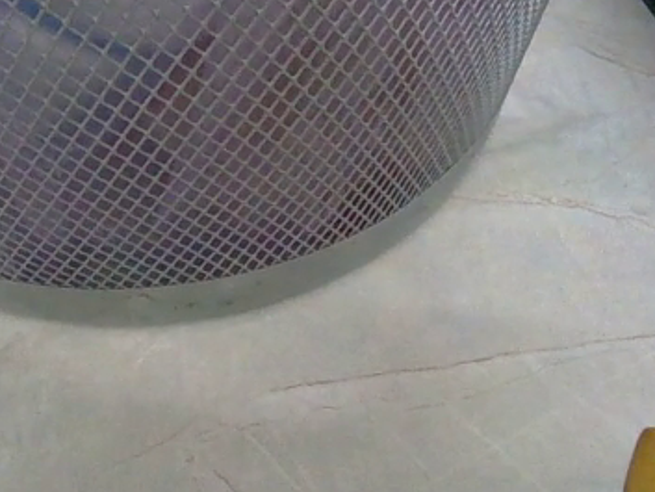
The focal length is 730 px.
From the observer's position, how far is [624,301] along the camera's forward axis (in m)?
0.179

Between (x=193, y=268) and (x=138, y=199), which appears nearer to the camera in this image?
(x=138, y=199)

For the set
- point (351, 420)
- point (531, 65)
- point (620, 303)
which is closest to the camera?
point (351, 420)

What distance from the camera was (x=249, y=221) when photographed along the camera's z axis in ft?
0.491

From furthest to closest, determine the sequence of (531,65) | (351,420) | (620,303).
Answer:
(531,65)
(620,303)
(351,420)

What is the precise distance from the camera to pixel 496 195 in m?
0.196

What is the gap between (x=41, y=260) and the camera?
154 mm

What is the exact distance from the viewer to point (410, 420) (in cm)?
15.9

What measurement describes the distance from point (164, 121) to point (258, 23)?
25 millimetres

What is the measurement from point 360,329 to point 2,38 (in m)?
0.102

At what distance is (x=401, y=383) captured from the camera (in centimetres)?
16.3

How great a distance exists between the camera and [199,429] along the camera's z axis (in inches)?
6.06

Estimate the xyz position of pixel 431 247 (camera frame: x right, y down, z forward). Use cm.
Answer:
(2.5, 0.0, 18.5)

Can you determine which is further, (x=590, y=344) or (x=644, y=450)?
(x=590, y=344)

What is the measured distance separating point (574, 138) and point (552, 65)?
30mm

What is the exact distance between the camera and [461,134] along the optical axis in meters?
0.173

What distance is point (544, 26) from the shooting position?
238 millimetres

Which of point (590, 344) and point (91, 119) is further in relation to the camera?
point (590, 344)

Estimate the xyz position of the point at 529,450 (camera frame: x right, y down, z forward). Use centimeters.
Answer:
(4.1, 4.2, 15.7)

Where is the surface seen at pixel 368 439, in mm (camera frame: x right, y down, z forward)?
(8, 40, 156)

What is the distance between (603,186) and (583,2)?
0.081 m

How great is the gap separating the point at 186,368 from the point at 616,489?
91mm

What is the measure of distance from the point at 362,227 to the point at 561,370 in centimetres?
5.4
